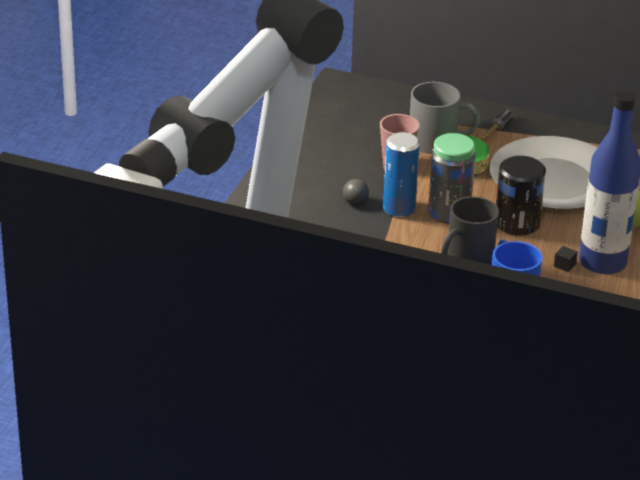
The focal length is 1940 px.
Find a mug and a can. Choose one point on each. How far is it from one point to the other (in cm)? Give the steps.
Mug: at (438, 112), depth ~ 323.9 cm
Can: at (520, 195), depth ~ 304.9 cm
Offset in the image plane ~ 18.5 cm
Depth offset = 323.9 - 304.9 = 19.0 cm
Distance = sqrt(offset in the image plane**2 + depth offset**2) = sqrt(18.5**2 + 19.0**2) = 26.5 cm
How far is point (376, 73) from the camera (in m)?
3.71
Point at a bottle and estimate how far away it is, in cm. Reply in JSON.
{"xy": [611, 194], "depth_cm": 293.3}
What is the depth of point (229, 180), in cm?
430.3
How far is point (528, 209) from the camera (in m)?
3.07
